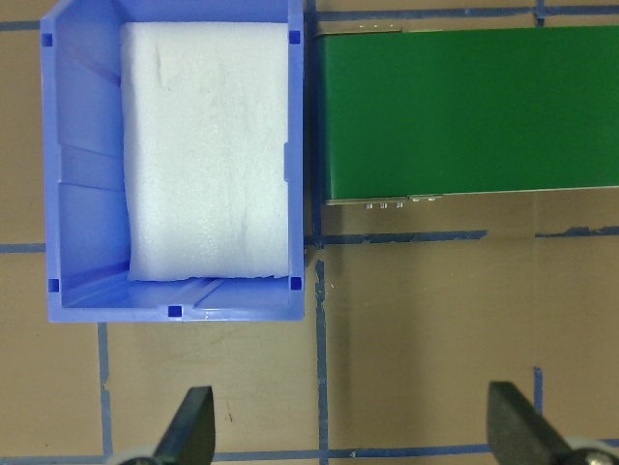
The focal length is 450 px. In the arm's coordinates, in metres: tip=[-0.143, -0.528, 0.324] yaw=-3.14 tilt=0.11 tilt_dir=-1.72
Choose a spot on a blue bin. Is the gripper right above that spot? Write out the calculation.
Blue bin: pixel (87, 218)
Where the gripper would land: (321, 286)
Gap right in the picture ≈ -0.205 m
Gap up in the picture ≈ 0.075 m
Picture right, in the arm's axes = (cos(yaw), sin(yaw)) = (cos(-3.14), sin(-3.14)) = (-1.000, -0.002)
Picture up, in the arm's axes = (-sin(yaw), cos(yaw)) = (0.002, -1.000)
Move = gap right * picture right + gap up * picture up = -0.205 * (-1.000, -0.002) + 0.075 * (0.002, -1.000) = (0.205, -0.075) m
Target = tip + move = (-0.143, -0.528) + (0.205, -0.075) = (0.062, -0.603) m
Distance to move = sqrt(0.205^2 + (-0.075)^2) = 0.218 m
Lined up (within 0.02 m)? 0.218 >= 0.02, so no
